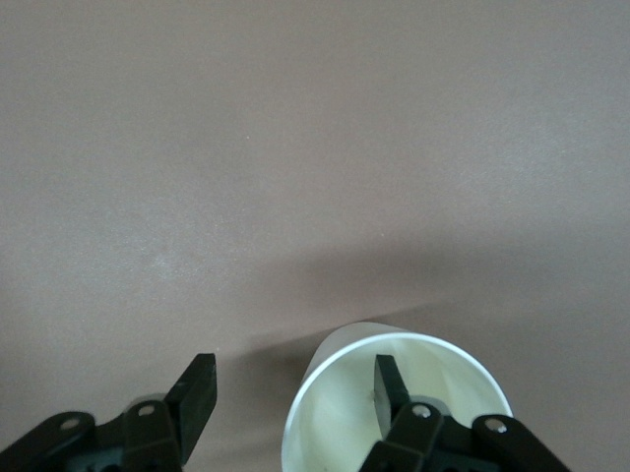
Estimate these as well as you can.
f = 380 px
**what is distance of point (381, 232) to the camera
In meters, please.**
0.208m

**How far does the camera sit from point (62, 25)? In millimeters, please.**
208mm

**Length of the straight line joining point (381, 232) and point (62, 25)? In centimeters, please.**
20.9cm

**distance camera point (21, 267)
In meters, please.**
0.201m

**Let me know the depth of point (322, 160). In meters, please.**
0.209m

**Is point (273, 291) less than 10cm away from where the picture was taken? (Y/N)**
N

